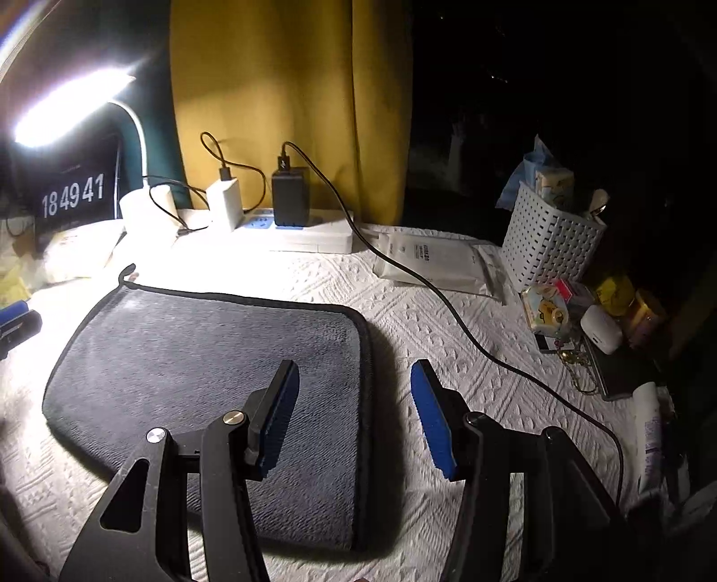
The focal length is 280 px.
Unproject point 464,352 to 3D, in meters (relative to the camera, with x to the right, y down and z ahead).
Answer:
(0.094, 0.051, 0.224)

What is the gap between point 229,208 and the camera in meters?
0.291

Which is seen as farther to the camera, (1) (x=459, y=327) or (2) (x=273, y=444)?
(1) (x=459, y=327)

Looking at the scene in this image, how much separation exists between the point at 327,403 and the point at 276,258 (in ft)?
0.635

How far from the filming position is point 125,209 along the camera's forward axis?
0.281 metres

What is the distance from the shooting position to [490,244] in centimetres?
37.0

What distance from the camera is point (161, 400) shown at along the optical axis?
0.155 meters

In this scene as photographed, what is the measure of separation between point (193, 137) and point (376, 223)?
0.296 m

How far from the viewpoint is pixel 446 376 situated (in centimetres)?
20.6

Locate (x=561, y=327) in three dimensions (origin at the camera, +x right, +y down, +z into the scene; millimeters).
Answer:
(204, 35, 217)

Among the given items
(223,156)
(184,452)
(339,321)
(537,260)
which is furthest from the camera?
(223,156)

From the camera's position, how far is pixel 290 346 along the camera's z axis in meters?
0.208

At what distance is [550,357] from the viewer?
0.218m

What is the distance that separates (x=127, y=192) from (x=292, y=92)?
0.323 meters

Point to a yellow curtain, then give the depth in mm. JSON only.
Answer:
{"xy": [291, 90], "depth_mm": 248}

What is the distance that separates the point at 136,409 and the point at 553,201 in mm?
428

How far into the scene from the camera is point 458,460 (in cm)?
6.4

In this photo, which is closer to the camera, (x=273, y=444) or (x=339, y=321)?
(x=273, y=444)
